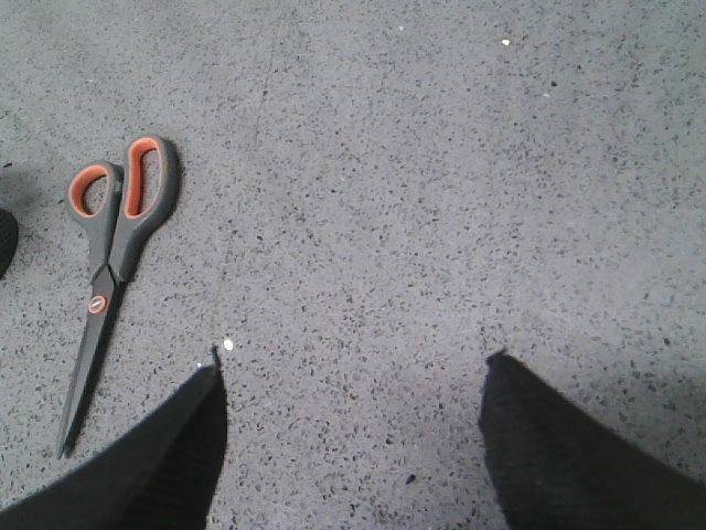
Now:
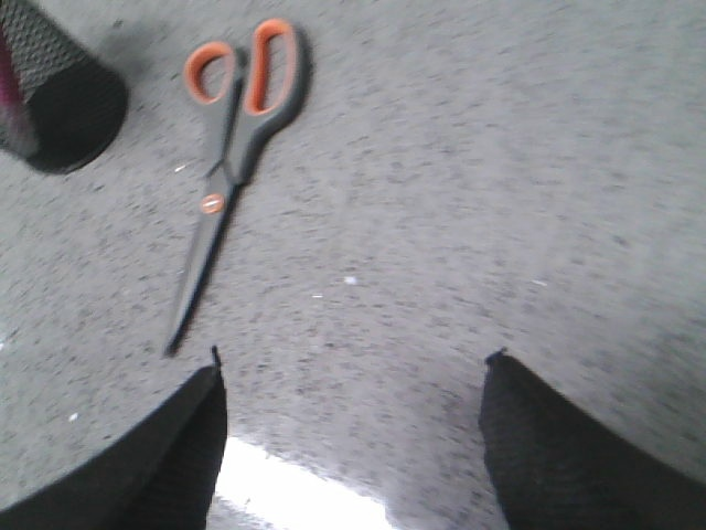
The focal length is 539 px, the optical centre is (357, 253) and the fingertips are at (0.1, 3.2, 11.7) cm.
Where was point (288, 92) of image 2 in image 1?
[161, 193]
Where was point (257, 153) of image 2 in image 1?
[139, 252]
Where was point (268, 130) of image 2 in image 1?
[146, 230]
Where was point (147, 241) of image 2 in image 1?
[41, 352]
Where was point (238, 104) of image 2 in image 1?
[118, 212]
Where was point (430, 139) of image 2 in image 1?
[285, 211]
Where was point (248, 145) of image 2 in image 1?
[129, 245]
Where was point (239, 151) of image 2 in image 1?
[121, 252]
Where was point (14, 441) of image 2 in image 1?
out of view
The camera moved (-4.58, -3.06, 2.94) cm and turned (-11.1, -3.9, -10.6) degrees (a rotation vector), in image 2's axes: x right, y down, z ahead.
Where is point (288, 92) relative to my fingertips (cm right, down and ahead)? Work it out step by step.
In image 1: (161, 193)
Lens distortion: small
With the camera's turn undone = (161, 193) rotated by (11.1, 3.9, 10.6) degrees = (218, 53)
Disparity in x = 218 − 288 = -70 px
Pixels from centre = 218 − 357 = -139 px
Depth = (focal length × move right − pixels from centre × move ahead) ÷ disparity = (539 × (-4.58) − (-139) × 2.94) ÷ (-70) = (-2468.62 − (-408.66)) ÷ (-70) = -2059.96 ÷ (-70) = 29.4 cm
Right of the camera = (x − centre x) × depth ÷ focal length = (288 − 357) × 29.4 ÷ 539 = -3.8 cm
Down from the camera = (y − centre y) × depth ÷ focal length = (92 − 253) × 29.4 ÷ 539 = -8.8 cm
From the fingertips = (right, down, depth) − fingertips = (-3.8, -8.8, 29.4) − (0.1, 3.2, 11.7) = (-3.9, -12.0, 17.7) cm
Between the fingers? no
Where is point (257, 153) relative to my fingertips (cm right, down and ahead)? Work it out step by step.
In image 1: (139, 252)
Lens distortion: small
With the camera's turn undone = (139, 252) rotated by (11.1, 3.9, 10.6) degrees = (189, 111)
Disparity in x = 189 − 257 = -68 px
Pixels from centre = 189 − 357 = -168 px
Depth = (focal length × move right − pixels from centre × move ahead) ÷ disparity = (539 × (-4.58) − (-168) × 2.94) ÷ (-68) = (-2468.62 − (-493.92)) ÷ (-68) = -1974.7 ÷ (-68) = 29.0 cm
Right of the camera = (x − centre x) × depth ÷ focal length = (257 − 357) × 29.0 ÷ 539 = -5.4 cm
Down from the camera = (y − centre y) × depth ÷ focal length = (153 − 253) × 29.0 ÷ 539 = -5.4 cm
From the fingertips = (right, down, depth) − fingertips = (-5.4, -5.4, 29.0) − (0.1, 3.2, 11.7) = (-5.5, -8.6, 17.3) cm
Between the fingers? no
